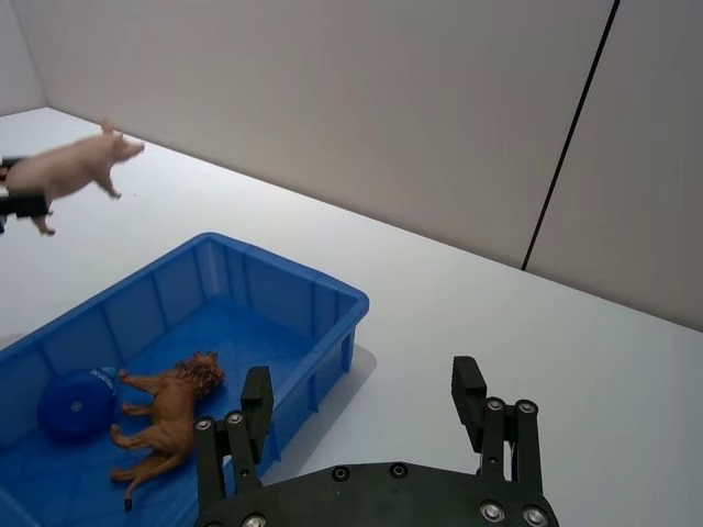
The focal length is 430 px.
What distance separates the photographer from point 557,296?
461 mm

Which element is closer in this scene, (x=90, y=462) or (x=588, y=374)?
(x=90, y=462)

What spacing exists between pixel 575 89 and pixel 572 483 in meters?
0.331

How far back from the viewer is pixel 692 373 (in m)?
0.385

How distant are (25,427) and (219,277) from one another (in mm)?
183

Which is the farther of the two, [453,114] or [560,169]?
[453,114]

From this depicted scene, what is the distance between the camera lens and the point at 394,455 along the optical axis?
0.315 metres

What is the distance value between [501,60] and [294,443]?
0.388m

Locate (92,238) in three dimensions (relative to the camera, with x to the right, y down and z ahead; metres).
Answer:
(-0.308, -0.030, 0.514)

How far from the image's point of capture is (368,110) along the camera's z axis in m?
0.515

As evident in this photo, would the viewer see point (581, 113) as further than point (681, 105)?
Yes

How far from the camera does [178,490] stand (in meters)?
0.279

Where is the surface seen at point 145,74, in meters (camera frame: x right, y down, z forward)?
(-0.320, -0.298, 0.673)

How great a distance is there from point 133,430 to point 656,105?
0.492 m

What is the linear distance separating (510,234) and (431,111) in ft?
0.543

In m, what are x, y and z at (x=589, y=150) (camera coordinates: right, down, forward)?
(0.229, -0.108, 0.410)

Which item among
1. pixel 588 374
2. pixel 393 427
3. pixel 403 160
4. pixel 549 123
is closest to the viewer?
pixel 393 427

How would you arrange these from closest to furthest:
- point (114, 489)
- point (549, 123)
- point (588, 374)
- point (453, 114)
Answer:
point (114, 489) < point (588, 374) < point (549, 123) < point (453, 114)

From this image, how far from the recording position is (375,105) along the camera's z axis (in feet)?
1.665

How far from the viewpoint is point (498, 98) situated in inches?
16.97

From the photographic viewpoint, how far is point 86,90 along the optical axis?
775 mm

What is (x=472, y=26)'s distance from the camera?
412mm

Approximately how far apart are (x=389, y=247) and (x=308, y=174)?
0.564ft
